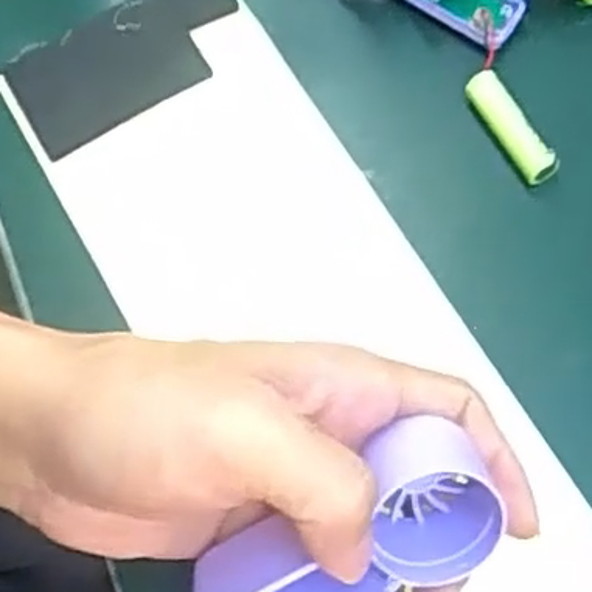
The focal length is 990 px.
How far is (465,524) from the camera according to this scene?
30.6 centimetres

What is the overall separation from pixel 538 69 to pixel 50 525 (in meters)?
0.271

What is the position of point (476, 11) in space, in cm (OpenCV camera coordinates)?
(7.6, -12.0, 41.3)

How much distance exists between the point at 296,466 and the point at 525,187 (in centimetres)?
20.0

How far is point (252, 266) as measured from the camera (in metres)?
0.392

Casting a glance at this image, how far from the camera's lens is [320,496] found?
9.40 inches

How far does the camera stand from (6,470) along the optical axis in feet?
0.917

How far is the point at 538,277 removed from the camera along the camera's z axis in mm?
382

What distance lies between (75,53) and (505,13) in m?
0.185

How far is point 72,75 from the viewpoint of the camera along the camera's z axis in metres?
0.429

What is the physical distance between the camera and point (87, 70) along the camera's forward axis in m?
0.430

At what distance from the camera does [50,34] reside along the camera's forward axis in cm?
44.2

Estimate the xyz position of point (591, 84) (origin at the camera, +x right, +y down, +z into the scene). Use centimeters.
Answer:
(12.5, -8.9, 41.0)

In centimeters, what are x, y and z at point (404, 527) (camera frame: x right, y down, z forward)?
(3.4, 7.2, 30.6)

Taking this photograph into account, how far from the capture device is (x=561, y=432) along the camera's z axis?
35.6 cm
